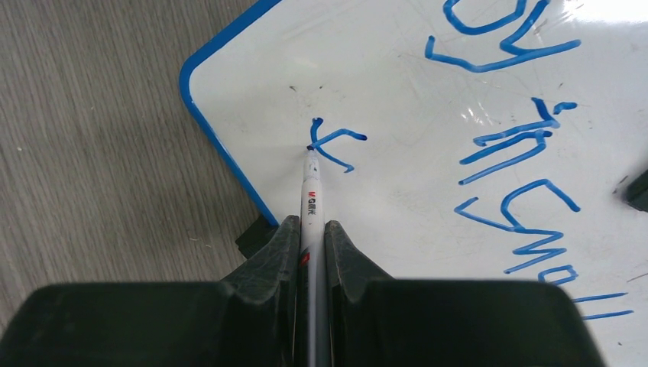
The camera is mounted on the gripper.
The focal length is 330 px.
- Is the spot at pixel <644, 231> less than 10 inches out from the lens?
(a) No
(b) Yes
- (b)
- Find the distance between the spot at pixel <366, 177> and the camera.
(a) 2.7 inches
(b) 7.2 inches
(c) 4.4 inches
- (b)
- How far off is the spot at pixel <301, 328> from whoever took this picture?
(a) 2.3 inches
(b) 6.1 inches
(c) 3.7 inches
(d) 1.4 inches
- (c)
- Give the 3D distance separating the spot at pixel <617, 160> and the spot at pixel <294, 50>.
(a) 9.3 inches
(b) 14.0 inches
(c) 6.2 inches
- (c)
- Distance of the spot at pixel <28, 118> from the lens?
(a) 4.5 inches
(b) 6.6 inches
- (b)
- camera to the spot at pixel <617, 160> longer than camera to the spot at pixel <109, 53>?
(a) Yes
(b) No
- (b)
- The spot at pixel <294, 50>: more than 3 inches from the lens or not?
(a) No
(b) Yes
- (b)
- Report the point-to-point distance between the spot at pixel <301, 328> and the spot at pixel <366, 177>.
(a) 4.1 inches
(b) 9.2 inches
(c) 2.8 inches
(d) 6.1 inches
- (a)
